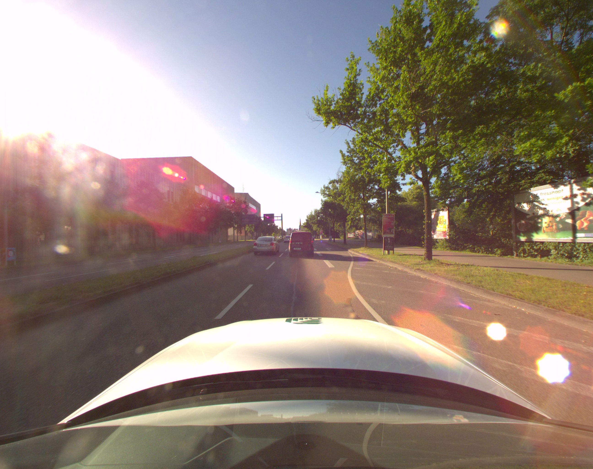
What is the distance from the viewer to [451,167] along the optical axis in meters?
6.82

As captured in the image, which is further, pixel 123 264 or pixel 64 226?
pixel 64 226

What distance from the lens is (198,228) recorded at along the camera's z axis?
155 ft

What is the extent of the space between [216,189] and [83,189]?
5408cm

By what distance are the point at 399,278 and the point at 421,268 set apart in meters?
1.69

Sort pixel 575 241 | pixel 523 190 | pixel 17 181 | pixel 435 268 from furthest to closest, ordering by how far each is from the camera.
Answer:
pixel 17 181
pixel 523 190
pixel 575 241
pixel 435 268

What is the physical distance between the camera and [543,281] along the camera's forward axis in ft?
19.8

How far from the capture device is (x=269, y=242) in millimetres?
16422

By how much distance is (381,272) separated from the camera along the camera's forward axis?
8600mm

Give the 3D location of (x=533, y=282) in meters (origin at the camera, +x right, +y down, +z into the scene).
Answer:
(6.33, 1.31, 6.04)

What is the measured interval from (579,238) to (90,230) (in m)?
43.4

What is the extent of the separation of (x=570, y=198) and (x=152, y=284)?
697 inches

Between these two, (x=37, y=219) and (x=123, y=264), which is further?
(x=37, y=219)

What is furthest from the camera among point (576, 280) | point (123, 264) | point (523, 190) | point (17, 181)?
point (17, 181)

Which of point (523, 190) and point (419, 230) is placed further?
point (419, 230)

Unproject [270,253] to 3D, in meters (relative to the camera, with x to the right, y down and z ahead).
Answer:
(-2.34, 1.50, 17.05)

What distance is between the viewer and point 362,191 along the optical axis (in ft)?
59.1

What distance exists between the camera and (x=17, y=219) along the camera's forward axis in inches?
665

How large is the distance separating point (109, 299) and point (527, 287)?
33.2 ft

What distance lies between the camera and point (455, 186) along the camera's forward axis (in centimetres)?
1588

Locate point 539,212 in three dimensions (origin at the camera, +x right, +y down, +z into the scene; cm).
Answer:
(1258, -106, 1167)

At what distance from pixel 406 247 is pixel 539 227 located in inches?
354

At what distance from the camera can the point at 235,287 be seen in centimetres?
660
